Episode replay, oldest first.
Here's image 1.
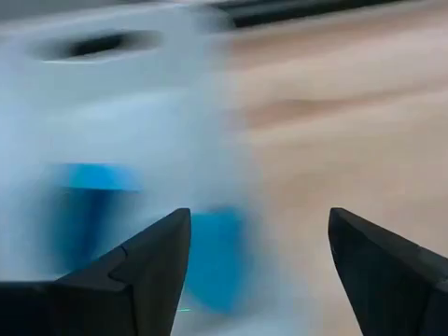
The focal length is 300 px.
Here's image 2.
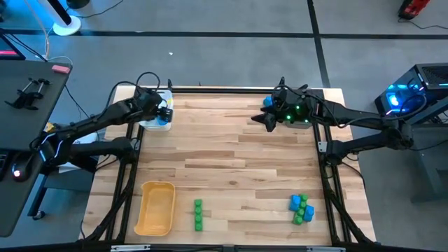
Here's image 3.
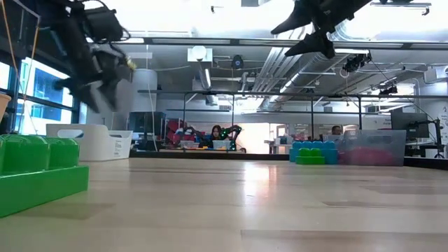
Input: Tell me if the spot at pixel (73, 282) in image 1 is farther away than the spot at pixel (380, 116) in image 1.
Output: no
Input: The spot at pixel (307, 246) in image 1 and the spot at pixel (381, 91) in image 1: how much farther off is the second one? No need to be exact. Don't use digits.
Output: four centimetres
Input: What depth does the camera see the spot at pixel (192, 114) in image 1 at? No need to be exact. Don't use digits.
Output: twenty-five centimetres
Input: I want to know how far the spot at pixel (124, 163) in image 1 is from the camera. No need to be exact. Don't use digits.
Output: twenty-four centimetres
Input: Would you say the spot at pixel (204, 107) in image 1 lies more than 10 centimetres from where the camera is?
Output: yes
